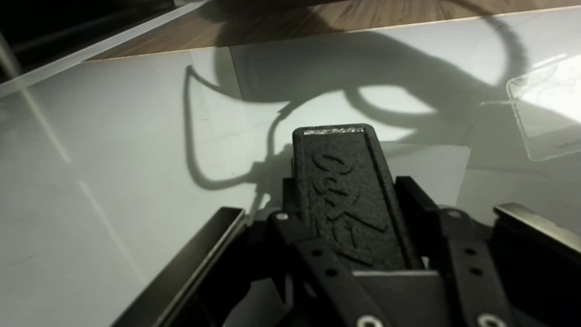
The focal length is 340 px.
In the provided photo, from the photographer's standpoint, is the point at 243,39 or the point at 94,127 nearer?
the point at 94,127

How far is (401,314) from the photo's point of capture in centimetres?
8.1

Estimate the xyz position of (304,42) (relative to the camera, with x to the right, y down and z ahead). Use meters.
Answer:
(0.022, -0.195, 0.542)

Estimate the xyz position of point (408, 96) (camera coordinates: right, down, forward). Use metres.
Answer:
(0.113, -0.065, 0.323)

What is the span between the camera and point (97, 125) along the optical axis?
1.341ft

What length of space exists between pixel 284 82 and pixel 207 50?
0.885 feet

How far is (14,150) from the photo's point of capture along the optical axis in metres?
0.39

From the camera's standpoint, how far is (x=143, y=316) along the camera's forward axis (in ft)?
0.26

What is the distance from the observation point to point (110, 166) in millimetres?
314

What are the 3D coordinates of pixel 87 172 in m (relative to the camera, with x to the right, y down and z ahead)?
(-0.188, 0.009, 0.312)

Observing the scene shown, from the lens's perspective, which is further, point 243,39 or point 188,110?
point 243,39

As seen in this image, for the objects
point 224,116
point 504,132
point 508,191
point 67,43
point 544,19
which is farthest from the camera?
point 67,43

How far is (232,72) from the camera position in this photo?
48.0 cm

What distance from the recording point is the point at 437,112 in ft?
0.94

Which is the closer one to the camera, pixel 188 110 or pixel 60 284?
pixel 60 284

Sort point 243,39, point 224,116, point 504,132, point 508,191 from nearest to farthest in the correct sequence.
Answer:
point 508,191 < point 504,132 < point 224,116 < point 243,39

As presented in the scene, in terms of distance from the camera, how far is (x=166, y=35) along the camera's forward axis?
0.83 m

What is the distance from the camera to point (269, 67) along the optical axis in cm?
46.9

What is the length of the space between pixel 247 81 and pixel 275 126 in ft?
0.49

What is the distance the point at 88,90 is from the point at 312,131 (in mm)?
498

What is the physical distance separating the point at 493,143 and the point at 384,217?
0.15 meters

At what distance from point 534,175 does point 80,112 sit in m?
0.51
